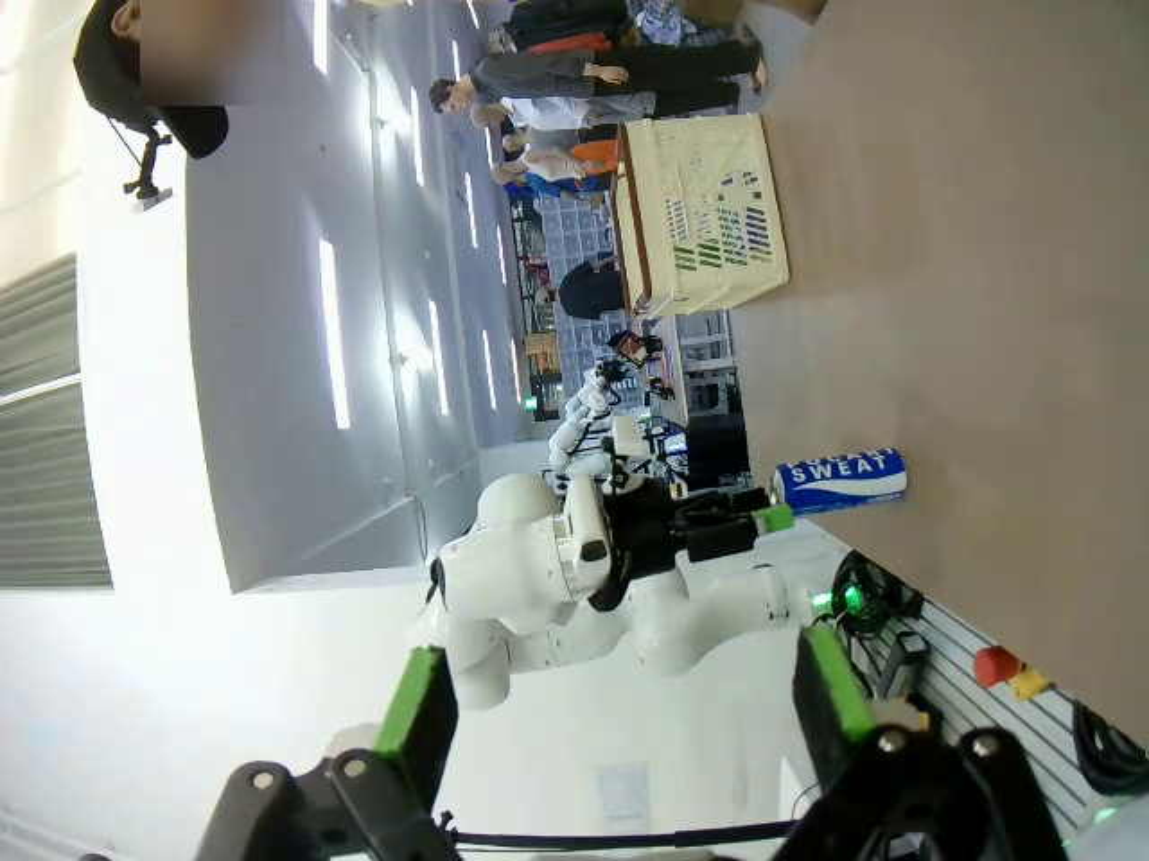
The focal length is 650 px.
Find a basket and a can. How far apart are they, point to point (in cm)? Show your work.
Basket: at (701, 216), depth ≈ 80.8 cm
Can: at (842, 478), depth ≈ 55.7 cm
Offset across the image ≈ 33.9 cm
Depth offset = 80.8 - 55.7 = 25.1 cm
Straight-line distance = √(offset across the image² + depth offset²) = √(33.9² + 25.1²) = 42.2 cm
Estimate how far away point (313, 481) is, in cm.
310.1
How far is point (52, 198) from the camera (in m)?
2.184
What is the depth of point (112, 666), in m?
2.333
